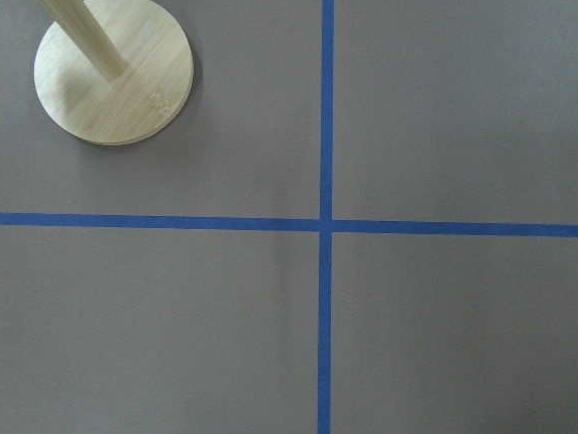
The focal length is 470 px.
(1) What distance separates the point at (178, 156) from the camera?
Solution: ~38.3 cm
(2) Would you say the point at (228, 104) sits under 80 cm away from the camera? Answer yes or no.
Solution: yes
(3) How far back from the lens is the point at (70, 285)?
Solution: ~36.8 cm
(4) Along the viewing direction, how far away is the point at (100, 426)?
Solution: ~35.5 cm
